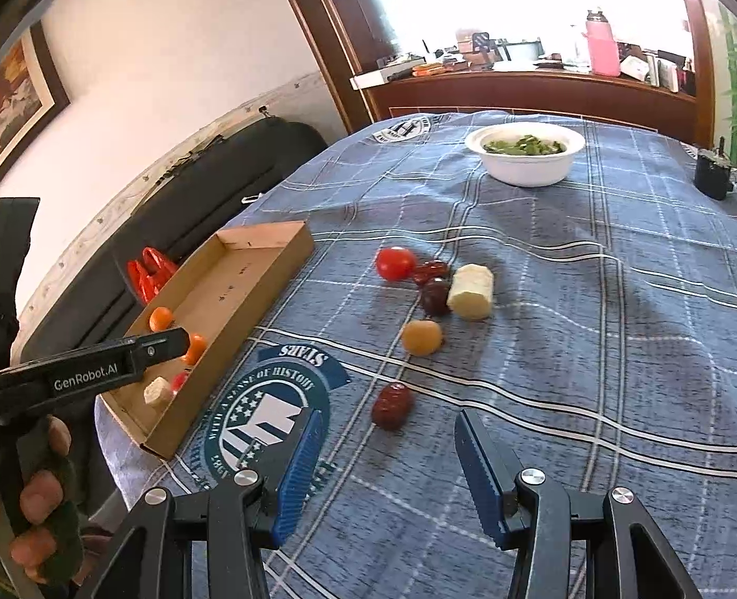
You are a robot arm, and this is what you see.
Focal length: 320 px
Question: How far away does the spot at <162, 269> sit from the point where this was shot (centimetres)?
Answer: 103.4 cm

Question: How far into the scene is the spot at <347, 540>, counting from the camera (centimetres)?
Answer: 14.4 cm

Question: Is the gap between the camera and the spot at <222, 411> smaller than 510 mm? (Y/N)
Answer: Y

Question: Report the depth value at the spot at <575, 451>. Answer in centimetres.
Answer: 13.3 cm

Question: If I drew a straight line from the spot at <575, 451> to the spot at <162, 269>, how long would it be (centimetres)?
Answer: 128.5 cm

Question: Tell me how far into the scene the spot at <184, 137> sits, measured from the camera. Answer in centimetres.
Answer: 121.6 cm

